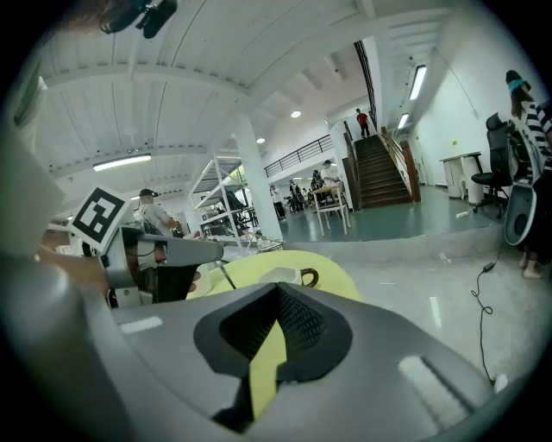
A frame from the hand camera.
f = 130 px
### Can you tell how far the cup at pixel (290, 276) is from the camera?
Around 10.2 in.

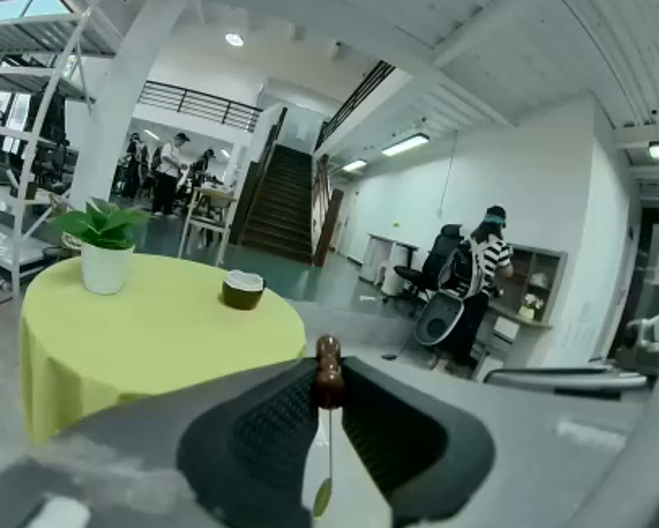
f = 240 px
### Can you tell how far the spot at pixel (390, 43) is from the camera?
Around 60.6 in.

